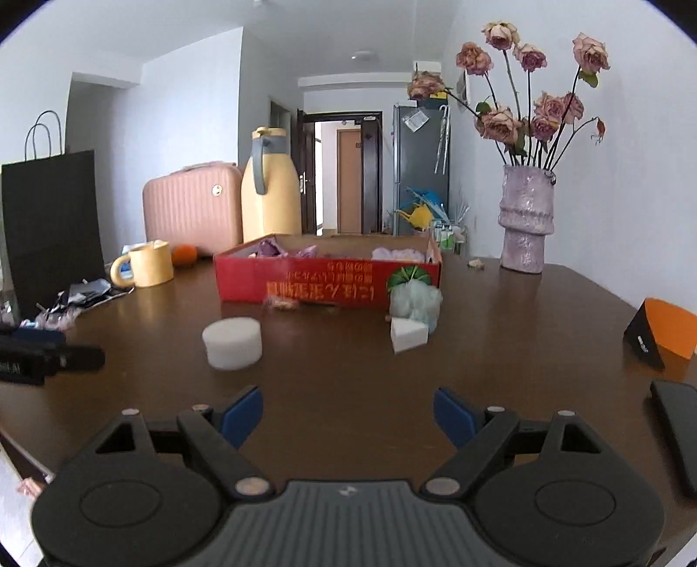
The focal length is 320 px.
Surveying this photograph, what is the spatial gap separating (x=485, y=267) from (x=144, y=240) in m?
3.580

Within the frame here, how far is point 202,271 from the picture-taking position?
0.637 meters

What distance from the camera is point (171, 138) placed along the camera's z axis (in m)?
2.564

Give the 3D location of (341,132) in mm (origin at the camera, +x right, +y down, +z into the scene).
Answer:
(-136, -2879, 4538)

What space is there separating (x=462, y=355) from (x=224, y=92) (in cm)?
321.2

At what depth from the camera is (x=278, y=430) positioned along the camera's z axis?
21.6 centimetres

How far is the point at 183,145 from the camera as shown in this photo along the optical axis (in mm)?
2584

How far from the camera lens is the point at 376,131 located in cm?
420.3

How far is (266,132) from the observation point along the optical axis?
0.602 meters

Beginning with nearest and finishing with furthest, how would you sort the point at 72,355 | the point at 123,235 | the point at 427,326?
1. the point at 72,355
2. the point at 427,326
3. the point at 123,235

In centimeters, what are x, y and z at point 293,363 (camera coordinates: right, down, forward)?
(-5.4, 4.6, 30.3)

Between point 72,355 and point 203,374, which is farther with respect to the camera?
point 203,374

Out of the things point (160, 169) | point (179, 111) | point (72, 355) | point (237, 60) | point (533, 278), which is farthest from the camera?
point (160, 169)

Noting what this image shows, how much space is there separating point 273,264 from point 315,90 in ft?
15.903

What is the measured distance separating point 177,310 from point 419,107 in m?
3.095

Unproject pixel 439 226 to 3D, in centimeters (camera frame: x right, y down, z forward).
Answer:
(64.7, -63.9, 221.9)

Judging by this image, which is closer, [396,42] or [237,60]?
[237,60]

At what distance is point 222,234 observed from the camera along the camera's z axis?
72.6 cm

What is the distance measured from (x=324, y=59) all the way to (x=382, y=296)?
421.2 cm

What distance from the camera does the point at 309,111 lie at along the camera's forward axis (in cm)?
413.7

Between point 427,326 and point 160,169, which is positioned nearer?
point 427,326

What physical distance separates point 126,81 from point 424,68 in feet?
11.085

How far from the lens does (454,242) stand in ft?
6.718
